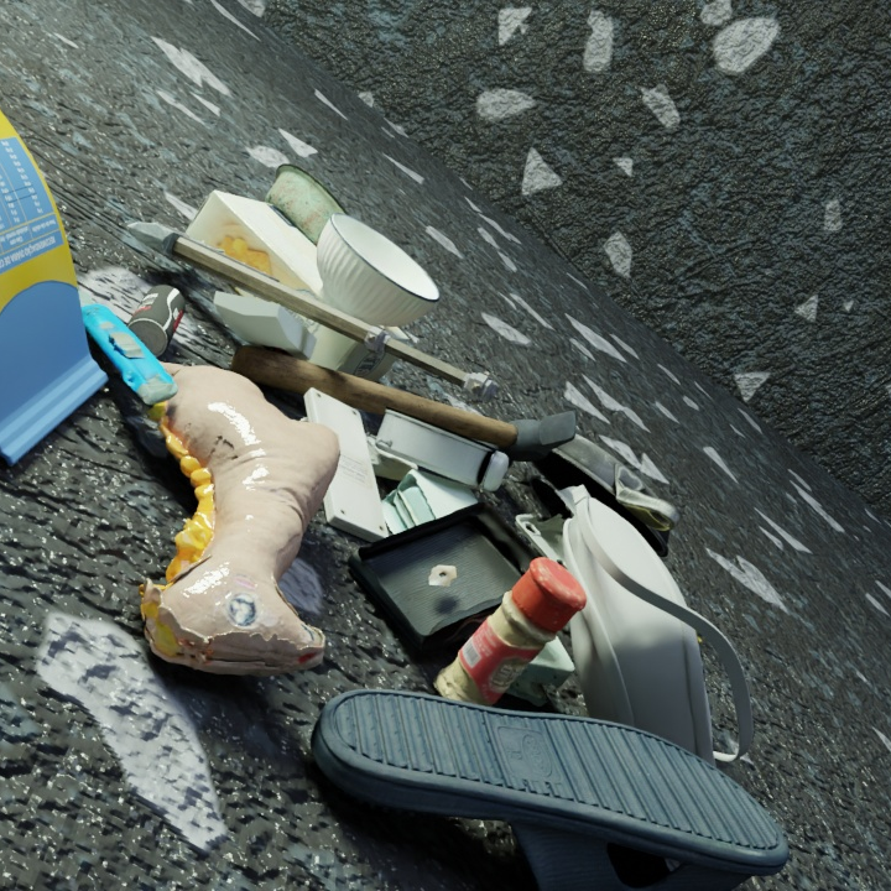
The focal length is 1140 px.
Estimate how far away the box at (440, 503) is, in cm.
82.3
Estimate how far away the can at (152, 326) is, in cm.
81.9
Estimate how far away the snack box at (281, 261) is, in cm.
106.6
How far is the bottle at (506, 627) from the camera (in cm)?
69.8
